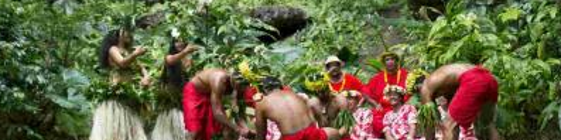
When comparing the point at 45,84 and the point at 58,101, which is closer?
the point at 45,84

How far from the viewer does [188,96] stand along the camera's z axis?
6884mm

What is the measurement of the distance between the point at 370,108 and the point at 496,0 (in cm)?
278

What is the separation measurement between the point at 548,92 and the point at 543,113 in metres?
0.34

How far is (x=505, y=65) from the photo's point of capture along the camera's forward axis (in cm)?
752

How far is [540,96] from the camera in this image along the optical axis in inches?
297

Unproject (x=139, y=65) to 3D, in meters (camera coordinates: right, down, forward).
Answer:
(-1.07, -0.03, 7.53)

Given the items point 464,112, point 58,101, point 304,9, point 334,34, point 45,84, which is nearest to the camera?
point 464,112

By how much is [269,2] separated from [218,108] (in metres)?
7.32

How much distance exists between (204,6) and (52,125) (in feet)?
6.02

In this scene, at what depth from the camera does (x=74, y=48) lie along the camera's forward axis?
33.9 ft

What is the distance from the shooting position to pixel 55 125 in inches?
355

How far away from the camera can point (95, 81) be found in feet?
22.1

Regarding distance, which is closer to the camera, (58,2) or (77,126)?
(77,126)

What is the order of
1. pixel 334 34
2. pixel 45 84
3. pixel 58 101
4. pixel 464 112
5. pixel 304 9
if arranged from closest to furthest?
pixel 464 112 → pixel 45 84 → pixel 58 101 → pixel 334 34 → pixel 304 9

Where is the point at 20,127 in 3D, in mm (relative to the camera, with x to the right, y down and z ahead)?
(-1823, 406, 6957)

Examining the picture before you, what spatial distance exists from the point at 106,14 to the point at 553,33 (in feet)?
18.3

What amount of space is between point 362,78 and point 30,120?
10.2 feet

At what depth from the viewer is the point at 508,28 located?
27.8 ft

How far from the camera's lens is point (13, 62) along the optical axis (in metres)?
6.54

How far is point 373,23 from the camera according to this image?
39.4 ft

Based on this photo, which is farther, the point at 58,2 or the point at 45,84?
the point at 58,2

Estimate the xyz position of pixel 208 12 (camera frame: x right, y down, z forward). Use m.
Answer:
(-0.63, -0.51, 8.75)
